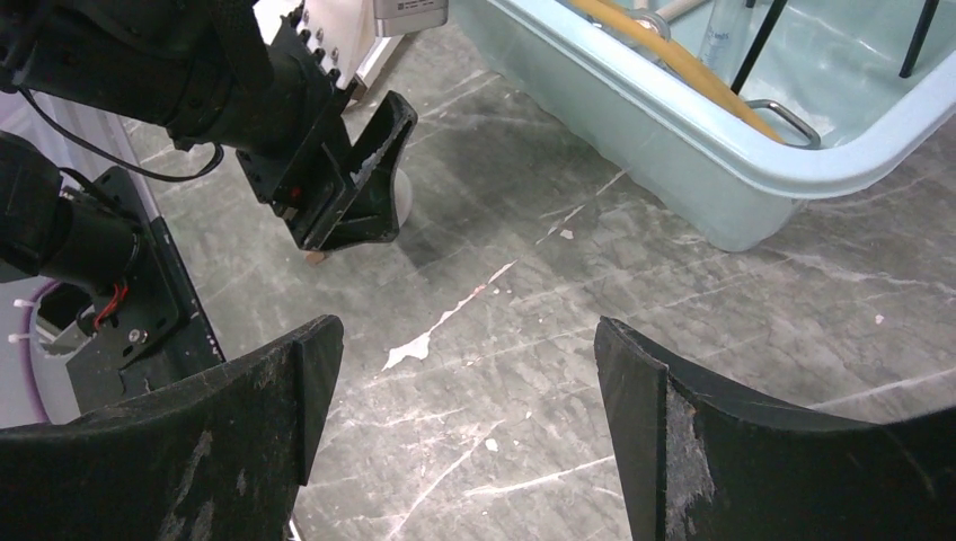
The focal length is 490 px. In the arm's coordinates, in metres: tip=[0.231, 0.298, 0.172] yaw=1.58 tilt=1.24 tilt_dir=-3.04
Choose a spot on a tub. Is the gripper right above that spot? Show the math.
Tub: pixel (722, 158)
Where the gripper would land: (550, 391)
Error right in the image ≈ 0.086 m
Error up in the image ≈ 0.062 m
Image right, in the arm's axes = (cos(yaw), sin(yaw)) = (cos(1.58), sin(1.58)) = (-0.009, 1.000)
Image up, in the arm's axes = (-sin(yaw), cos(yaw)) = (-1.000, -0.009)
Move = error right × image right + error up × image up = 0.086 × (-0.009, 1.000) + 0.062 × (-1.000, -0.009) = (-0.063, 0.085) m
Target = tip + move = (0.231, 0.298) + (-0.063, 0.085) = (0.168, 0.383) m
Length of the move = √((-0.063)² + 0.085²) = 0.106 m
Lined up (within 0.02 m)? 0.106 ≥ 0.02, so no
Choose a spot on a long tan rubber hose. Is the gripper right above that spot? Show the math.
Long tan rubber hose: pixel (685, 64)
Where the gripper would land: (550, 391)
Error right in the image ≈ 0.087 m
Error up in the image ≈ 0.142 m
Image right, in the arm's axes = (cos(yaw), sin(yaw)) = (cos(1.58), sin(1.58)) = (-0.009, 1.000)
Image up, in the arm's axes = (-sin(yaw), cos(yaw)) = (-1.000, -0.009)
Move = error right × image right + error up × image up = 0.087 × (-0.009, 1.000) + 0.142 × (-1.000, -0.009) = (-0.143, 0.086) m
Target = tip + move = (0.231, 0.298) + (-0.143, 0.086) = (0.088, 0.384) m
Length of the move = √((-0.143)² + 0.086²) = 0.167 m
Lined up (within 0.02 m)? 0.167 ≥ 0.02, so no
